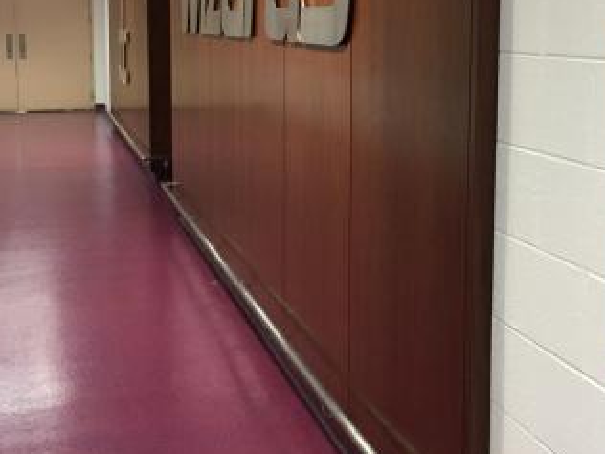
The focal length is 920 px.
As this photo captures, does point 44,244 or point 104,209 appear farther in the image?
point 104,209

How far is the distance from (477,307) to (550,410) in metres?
0.31

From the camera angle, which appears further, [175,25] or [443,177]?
[175,25]

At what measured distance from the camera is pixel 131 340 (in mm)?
4339

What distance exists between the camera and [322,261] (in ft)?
11.2

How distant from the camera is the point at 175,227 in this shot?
6727 millimetres

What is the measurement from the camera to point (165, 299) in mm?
4990

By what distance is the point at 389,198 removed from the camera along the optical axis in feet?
8.79

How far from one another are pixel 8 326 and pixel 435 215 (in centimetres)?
286

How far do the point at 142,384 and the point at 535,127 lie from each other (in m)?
2.37

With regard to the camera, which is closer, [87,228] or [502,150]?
[502,150]

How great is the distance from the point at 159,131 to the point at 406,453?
20.8ft

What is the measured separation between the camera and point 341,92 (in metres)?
3.10

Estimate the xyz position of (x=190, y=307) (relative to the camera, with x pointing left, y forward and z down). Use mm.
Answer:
(591, 4874, 419)

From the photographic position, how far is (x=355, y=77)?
2.95 m

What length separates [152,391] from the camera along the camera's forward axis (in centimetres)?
375

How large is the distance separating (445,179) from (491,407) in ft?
1.80

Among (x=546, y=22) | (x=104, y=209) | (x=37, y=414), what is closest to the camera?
(x=546, y=22)

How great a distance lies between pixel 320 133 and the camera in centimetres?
337

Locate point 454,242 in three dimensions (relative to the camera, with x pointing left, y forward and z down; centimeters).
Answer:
(-36, 224, 3)

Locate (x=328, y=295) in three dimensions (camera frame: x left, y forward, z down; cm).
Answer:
(-9, 337, 25)

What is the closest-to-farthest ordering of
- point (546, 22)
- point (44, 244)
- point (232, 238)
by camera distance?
point (546, 22)
point (232, 238)
point (44, 244)

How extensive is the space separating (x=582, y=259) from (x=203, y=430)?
199cm
